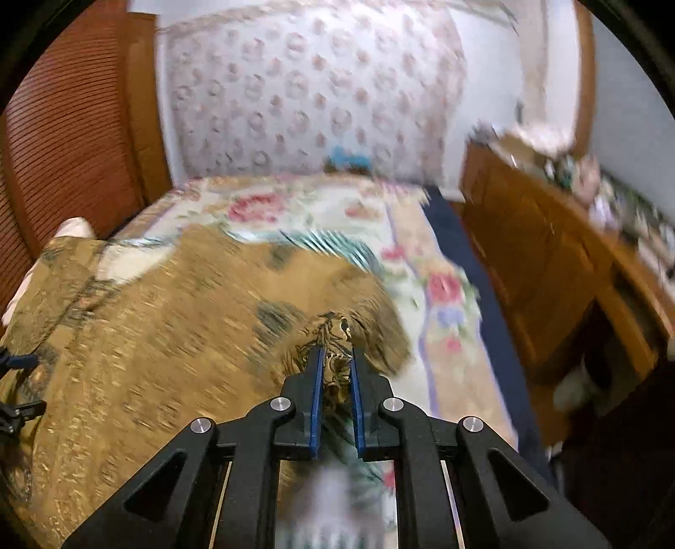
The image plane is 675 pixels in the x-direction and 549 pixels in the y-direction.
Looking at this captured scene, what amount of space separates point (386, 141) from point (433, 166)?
1.322 feet

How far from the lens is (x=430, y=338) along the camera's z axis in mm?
605

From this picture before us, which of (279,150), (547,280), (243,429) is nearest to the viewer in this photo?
(243,429)

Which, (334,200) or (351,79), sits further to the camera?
(351,79)

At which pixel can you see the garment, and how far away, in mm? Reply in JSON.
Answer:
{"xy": [335, 333], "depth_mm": 172}

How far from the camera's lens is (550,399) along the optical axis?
2.784 ft

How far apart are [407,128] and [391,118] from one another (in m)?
0.14

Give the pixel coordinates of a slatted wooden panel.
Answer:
[71,126]

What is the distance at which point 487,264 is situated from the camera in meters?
1.32

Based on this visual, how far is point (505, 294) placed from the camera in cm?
114.8

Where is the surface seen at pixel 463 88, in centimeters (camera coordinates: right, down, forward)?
(91.3, -143.4, 132.3)

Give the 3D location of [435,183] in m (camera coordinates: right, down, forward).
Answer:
(0.768, -0.822, 1.837)

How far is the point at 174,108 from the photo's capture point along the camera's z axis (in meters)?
1.42

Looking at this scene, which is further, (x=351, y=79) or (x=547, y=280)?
(x=351, y=79)

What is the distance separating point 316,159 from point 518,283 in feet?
5.11

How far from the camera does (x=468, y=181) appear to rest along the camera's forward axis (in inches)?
58.19

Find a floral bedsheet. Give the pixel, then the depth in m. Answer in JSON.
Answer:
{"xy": [295, 210], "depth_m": 1.023}

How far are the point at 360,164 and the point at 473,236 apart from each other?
3.105 ft

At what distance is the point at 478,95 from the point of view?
52.41 inches

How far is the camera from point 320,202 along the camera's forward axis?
3.543 ft
